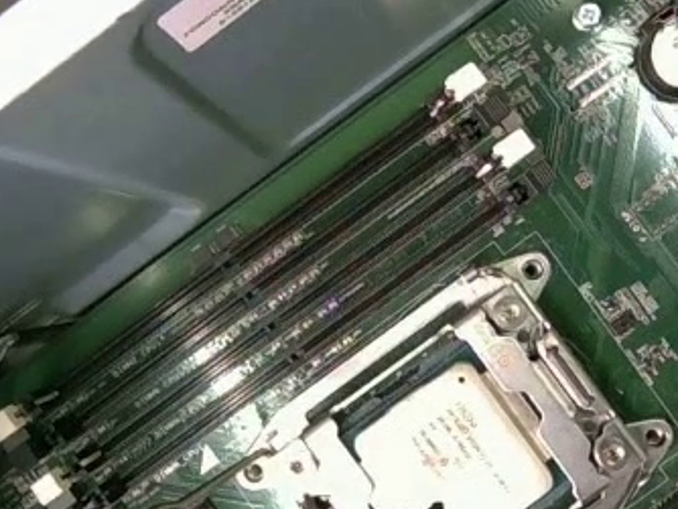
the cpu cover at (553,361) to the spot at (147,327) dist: 110 millimeters
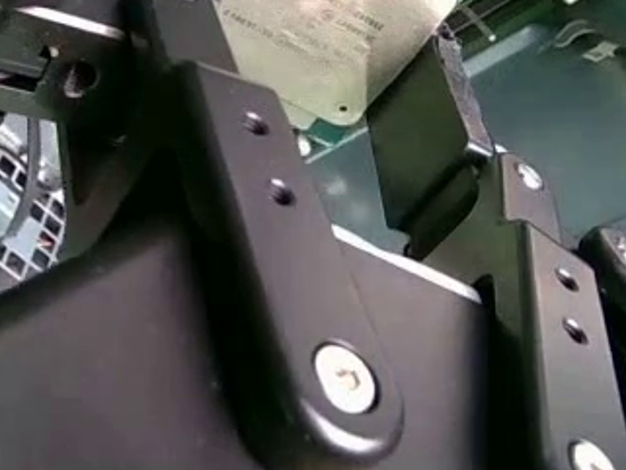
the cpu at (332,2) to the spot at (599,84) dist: 210 millimeters
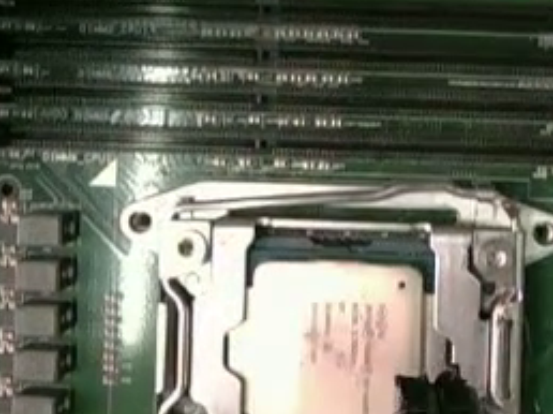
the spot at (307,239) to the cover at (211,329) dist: 30 millimeters
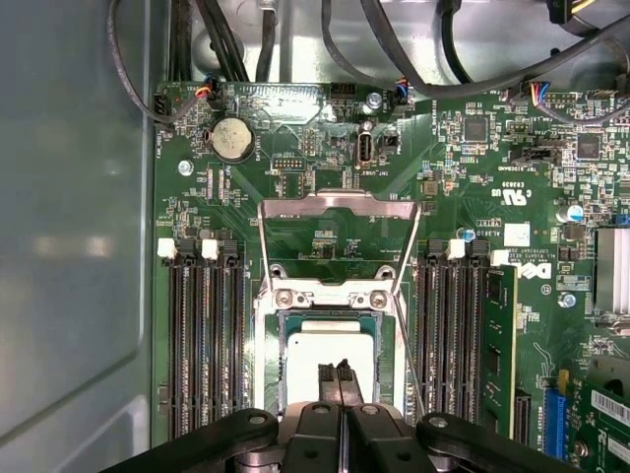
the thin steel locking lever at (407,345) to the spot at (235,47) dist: 179 millimeters
